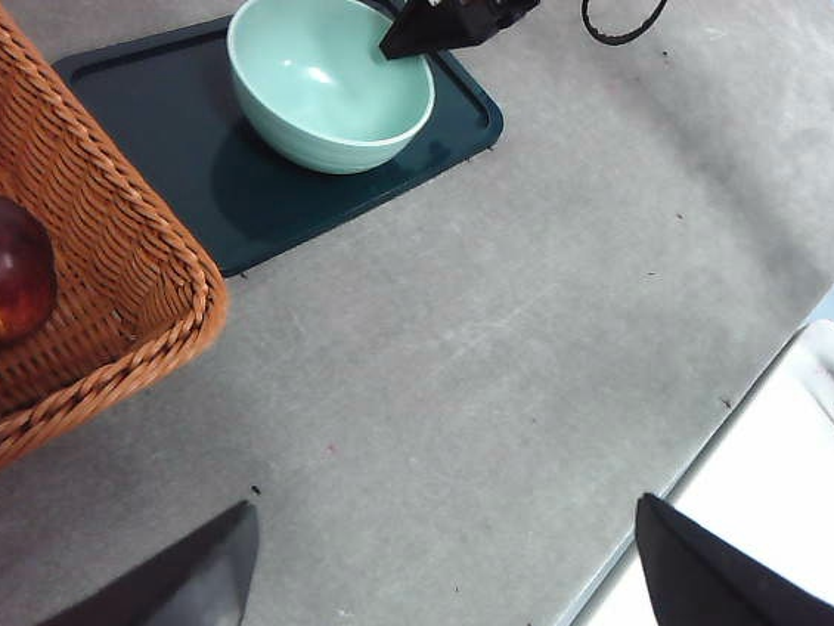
Which side would I find the bowl at x=328, y=81 on relative to my fingers, left or right? Use a full sentence. Relative to the end effector, the bowl at x=328, y=81 falls on the left.
How much should the hand move in the plane normal to the approach direction to point right at the plum at x=3, y=269? Round it. Use a full sentence. The alignment correction needed for the plum at x=3, y=269 in the end effector's frame is 18 centimeters to the left and 1 centimeter up.
how far ahead along the gripper direction is the bowl at x=328, y=81
Round it. Use a full sentence. The along-axis distance from the fingertips to the bowl at x=328, y=81 works out to 38 centimeters.
Would the gripper still be short of the plum at x=3, y=269 after advancing 10 centimeters in the direction it points? Return a boolean. true
Does the basket at x=112, y=282 appear on the left or right relative to the tool tip? Use a full sentence. Compared with the jaws, the basket at x=112, y=282 is off to the left.
Along the approach axis, how far is the basket at x=112, y=282 ahead of the jaws? Round it. Use a full sentence. The axial distance from the jaws to the basket at x=112, y=282 is 21 centimeters.
